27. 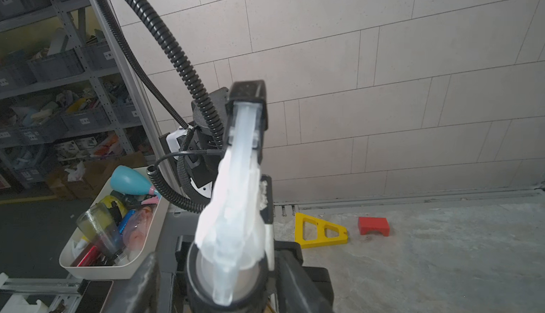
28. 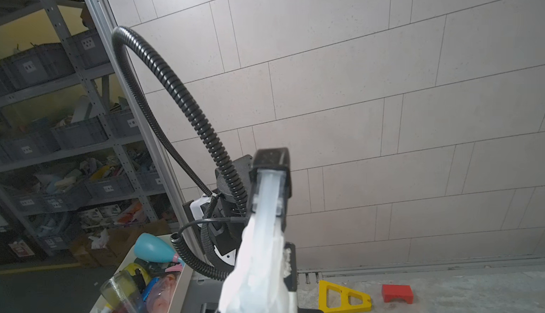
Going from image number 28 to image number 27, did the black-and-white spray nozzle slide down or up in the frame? up
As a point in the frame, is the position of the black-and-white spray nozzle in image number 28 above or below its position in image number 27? below
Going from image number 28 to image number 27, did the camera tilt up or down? down
